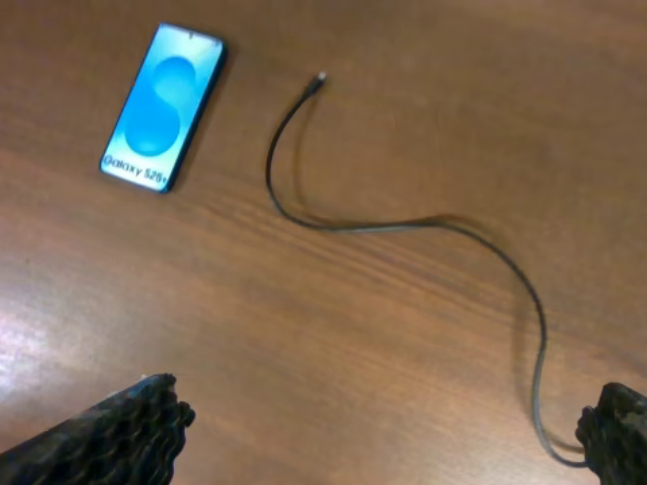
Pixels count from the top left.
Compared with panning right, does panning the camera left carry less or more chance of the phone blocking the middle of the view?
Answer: more
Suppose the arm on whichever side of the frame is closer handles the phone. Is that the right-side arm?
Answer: no
